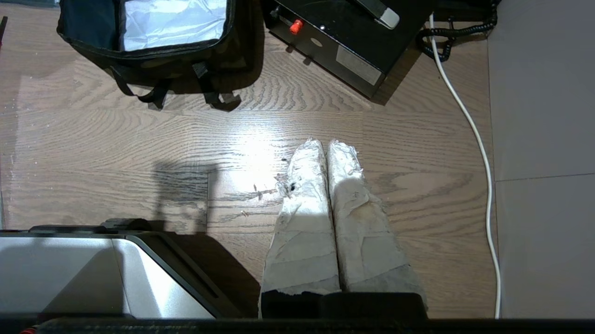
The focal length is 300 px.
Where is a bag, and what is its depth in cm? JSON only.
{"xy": [193, 27], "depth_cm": 65.4}
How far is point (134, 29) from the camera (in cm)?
65.3
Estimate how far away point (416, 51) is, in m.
0.655
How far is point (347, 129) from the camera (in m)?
0.640
